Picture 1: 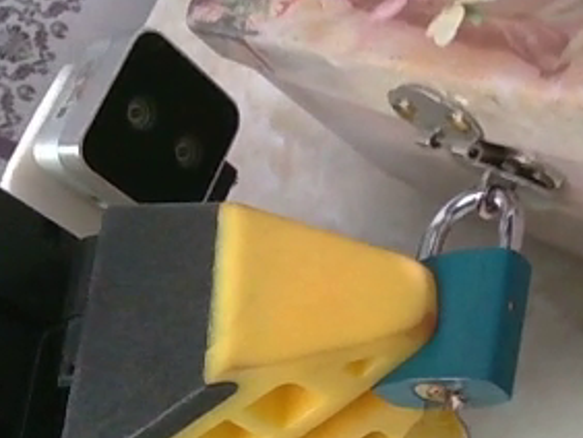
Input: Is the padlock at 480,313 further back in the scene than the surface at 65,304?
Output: No
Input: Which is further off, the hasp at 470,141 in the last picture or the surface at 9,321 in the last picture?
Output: The surface at 9,321 in the last picture
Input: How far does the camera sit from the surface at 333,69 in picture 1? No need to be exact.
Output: 17 cm
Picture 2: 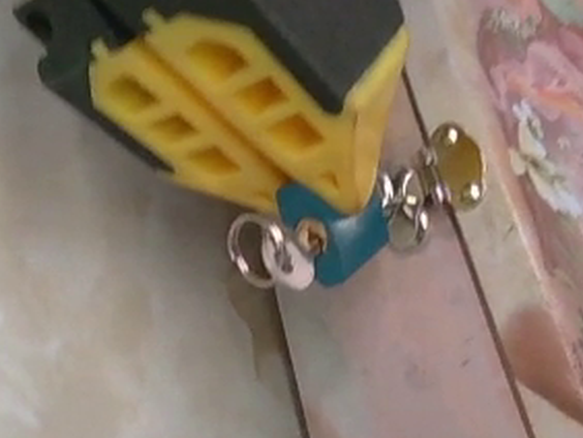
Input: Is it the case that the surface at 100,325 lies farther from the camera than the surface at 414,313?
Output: Yes
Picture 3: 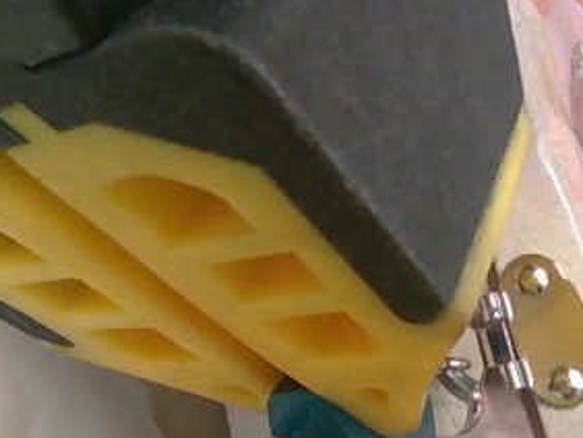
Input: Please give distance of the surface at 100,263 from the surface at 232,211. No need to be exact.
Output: 2 cm
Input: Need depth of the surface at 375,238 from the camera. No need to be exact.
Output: 6 cm
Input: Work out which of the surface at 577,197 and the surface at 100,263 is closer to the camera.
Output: The surface at 100,263
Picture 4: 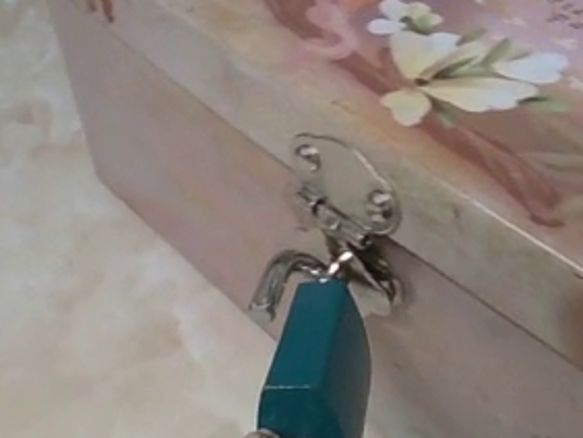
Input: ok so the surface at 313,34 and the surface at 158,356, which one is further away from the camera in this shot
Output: The surface at 158,356
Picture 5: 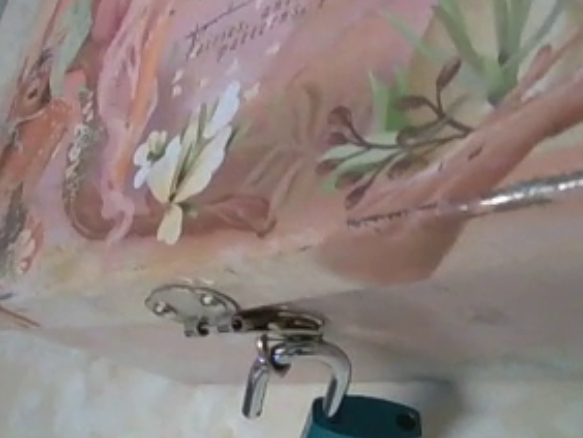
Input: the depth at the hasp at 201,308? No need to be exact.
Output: 15 cm
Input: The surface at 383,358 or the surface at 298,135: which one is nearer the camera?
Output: The surface at 298,135
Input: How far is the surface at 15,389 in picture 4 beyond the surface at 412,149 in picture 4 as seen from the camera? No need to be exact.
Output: 7 cm
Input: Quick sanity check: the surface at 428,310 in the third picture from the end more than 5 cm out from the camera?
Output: Yes
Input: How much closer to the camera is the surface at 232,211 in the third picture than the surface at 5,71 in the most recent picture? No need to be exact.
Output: 55 cm
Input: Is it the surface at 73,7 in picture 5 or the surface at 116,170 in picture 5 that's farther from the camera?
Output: The surface at 73,7 in picture 5
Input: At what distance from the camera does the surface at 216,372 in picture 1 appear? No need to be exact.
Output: 13 cm
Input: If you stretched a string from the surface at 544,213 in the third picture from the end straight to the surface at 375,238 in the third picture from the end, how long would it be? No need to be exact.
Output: 7 cm
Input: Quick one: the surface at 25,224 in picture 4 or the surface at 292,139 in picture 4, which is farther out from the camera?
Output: The surface at 25,224 in picture 4
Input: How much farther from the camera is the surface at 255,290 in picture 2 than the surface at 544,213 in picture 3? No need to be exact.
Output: 15 cm
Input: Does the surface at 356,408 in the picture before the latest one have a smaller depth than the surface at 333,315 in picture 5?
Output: Yes
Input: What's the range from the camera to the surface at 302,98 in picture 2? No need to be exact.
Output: 15 cm
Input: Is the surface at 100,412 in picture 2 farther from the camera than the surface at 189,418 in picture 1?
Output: Yes
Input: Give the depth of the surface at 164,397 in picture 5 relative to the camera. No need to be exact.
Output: 28 cm
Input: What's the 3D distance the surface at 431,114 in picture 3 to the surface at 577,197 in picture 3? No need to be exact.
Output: 7 cm
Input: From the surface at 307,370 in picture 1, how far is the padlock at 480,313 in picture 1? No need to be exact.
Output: 3 cm
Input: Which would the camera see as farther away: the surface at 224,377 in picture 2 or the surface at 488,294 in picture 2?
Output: The surface at 224,377 in picture 2
